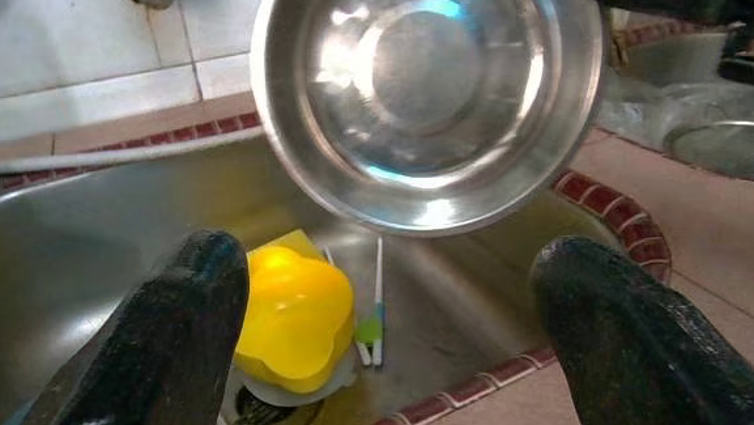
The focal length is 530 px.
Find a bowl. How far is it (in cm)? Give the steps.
Pixel: (425, 72)
Edge pixels: (251, 72), (601, 72)
Size in the image = 601 - 251 = 350 px
True size ≈ 14.0 cm
Depth = focal length · true size / size in the image = 530 · 14.0 / 350 = 21.2 cm
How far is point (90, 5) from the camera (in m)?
0.441
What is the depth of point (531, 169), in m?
0.225
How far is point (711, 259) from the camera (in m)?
0.262
